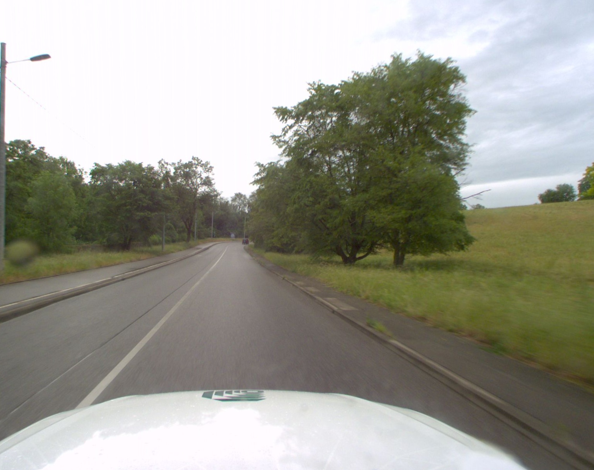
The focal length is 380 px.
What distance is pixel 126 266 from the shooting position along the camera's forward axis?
22.9 meters

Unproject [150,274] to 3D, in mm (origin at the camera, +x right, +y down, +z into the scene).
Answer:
(-8059, 2126, 19501)

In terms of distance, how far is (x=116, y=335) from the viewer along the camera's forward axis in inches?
243

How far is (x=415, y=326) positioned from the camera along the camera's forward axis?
23.7ft

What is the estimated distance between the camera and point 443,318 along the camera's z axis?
7465 mm

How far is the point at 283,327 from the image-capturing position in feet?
23.8

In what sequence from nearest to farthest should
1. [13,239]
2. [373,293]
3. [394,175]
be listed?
[373,293], [394,175], [13,239]

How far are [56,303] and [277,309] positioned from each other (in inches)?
239

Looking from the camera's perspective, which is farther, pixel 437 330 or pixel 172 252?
pixel 172 252

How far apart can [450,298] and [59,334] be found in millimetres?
7289

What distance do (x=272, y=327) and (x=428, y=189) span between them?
13688mm

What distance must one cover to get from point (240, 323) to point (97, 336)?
2.72m

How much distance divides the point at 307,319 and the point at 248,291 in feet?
17.3

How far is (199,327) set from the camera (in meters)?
7.04

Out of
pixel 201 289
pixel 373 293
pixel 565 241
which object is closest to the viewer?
pixel 373 293

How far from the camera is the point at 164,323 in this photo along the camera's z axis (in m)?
7.32

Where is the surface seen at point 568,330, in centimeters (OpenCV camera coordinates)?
(302, 109, 496)

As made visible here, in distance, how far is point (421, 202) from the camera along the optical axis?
65.5 feet

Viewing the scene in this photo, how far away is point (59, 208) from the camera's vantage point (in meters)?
24.7

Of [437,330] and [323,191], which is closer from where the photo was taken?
[437,330]

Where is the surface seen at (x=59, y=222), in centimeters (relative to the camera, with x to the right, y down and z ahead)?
(-1612, -85, 2316)

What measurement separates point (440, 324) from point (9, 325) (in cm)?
826

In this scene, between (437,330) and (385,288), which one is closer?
(437,330)
